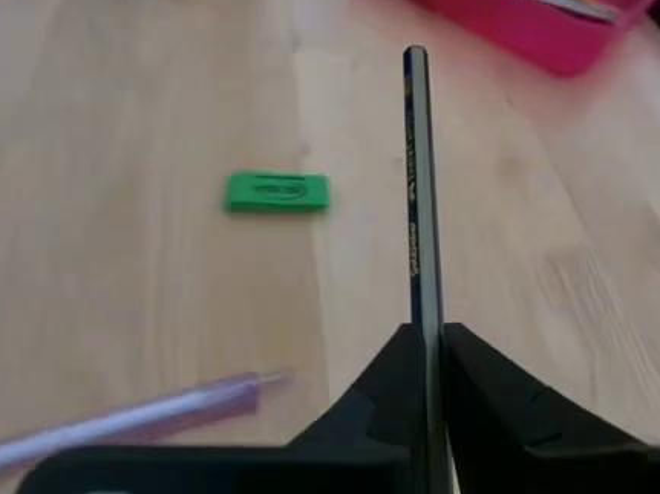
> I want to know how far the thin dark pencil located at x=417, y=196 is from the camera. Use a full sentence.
The scene depth at the thin dark pencil located at x=417, y=196 is 123 mm.
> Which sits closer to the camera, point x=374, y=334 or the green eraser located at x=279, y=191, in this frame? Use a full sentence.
Between point x=374, y=334 and the green eraser located at x=279, y=191, the one more in the foreground is point x=374, y=334.
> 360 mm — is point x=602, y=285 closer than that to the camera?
yes
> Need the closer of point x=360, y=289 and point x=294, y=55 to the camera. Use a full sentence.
When point x=360, y=289 and point x=294, y=55 are compared by distance to the camera, the closer is point x=360, y=289.
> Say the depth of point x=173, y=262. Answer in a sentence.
The distance between the camera and point x=173, y=262 comes out to 216 mm.
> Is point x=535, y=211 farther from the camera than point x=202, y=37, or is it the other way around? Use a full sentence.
Between point x=535, y=211 and point x=202, y=37, the more distant from the lens is point x=202, y=37.
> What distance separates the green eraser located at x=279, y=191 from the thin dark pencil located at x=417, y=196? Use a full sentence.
The distance from the green eraser located at x=279, y=191 to the thin dark pencil located at x=417, y=196 is 123 mm.
